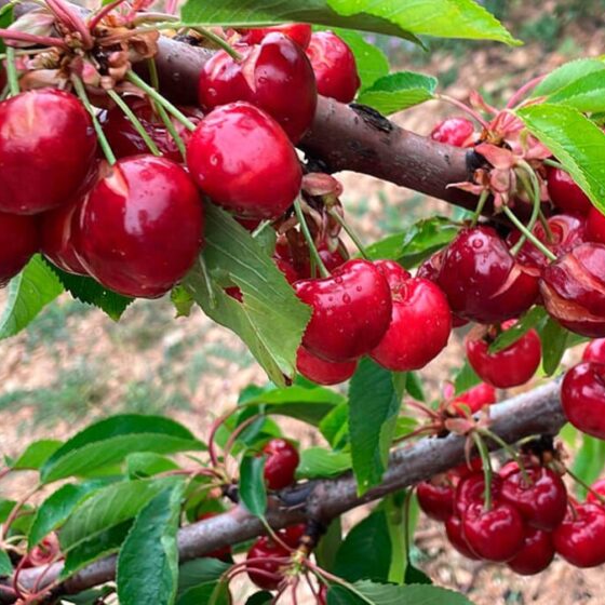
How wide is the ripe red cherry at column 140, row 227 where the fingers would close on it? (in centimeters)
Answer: 2.5cm
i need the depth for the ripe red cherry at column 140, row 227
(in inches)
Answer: 9.5in
